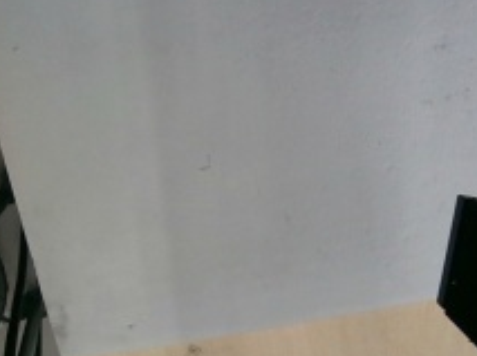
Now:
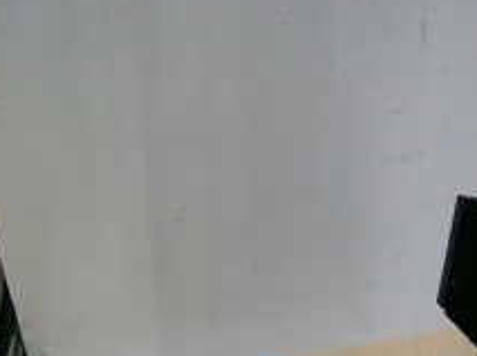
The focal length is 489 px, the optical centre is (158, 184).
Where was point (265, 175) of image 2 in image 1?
[296, 119]
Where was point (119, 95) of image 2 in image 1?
[140, 32]
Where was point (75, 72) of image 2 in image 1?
[92, 9]
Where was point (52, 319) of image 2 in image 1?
[73, 275]
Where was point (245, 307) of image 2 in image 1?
[275, 264]
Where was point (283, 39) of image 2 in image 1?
out of view
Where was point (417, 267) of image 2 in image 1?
hidden
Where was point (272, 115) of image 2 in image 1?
[303, 52]
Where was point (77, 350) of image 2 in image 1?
[99, 309]
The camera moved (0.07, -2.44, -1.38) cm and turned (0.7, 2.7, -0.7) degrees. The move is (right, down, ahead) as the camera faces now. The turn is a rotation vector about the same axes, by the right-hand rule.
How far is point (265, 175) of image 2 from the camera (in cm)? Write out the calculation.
Same point in image 1: (296, 119)
Lens distortion: small
With the camera's turn undone = (296, 119) rotated by (-0.7, -2.7, 0.7) degrees = (272, 127)
Disparity in y = 127 - 175 = -48 px
Pixels from centre = 127 - 184 = -57 px
Depth = (focal length · move down - pixels from centre · move ahead) / disparity = (489 · (-2.44) - (-57) · (-1.38)) / (-48) = (-1193.16 - 78.66) / (-48) = -1271.82 / (-48) = 26.5 cm
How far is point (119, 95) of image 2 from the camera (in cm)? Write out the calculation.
Same point in image 1: (140, 32)
Lens distortion: small
With the camera's turn undone = (140, 32) rotated by (-0.7, -2.7, 0.7) degrees = (119, 38)
Disparity in y = 38 - 95 = -57 px
Pixels from centre = 38 - 184 = -146 px
Depth = (focal length · move down - pixels from centre · move ahead) / disparity = (489 · (-2.44) - (-146) · (-1.38)) / (-57) = (-1193.16 - 201.48) / (-57) = -1394.64 / (-57) = 24.5 cm
